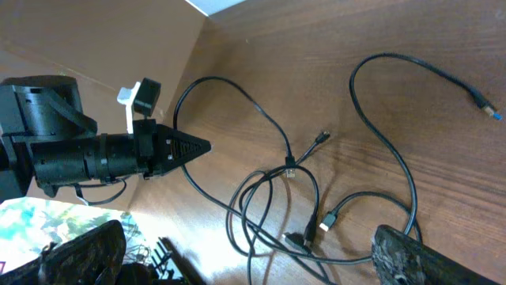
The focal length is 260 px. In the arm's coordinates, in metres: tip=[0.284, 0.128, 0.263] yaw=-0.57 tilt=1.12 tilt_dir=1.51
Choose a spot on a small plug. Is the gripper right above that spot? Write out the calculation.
Small plug: pixel (329, 220)
Going straight down, the gripper lands at: (438, 261)
Gap right in the picture ≈ -0.116 m
Gap up in the picture ≈ 0.055 m
Picture right, in the arm's axes = (cos(yaw), sin(yaw)) = (cos(-0.57), sin(-0.57)) = (0.842, -0.540)
Picture up, in the arm's axes = (-sin(yaw), cos(yaw)) = (0.540, 0.842)
Move = gap right · picture right + gap up · picture up = -0.116 · (0.842, -0.540) + 0.055 · (0.540, 0.842) = (-0.068, 0.109) m
Target = tip + move = (0.284, 0.128) + (-0.068, 0.109) = (0.216, 0.237) m
Distance to move = √((-0.068)² + 0.109²) = 0.128 m
Lined up (within 0.02 m)? 0.128 ≥ 0.02, so no
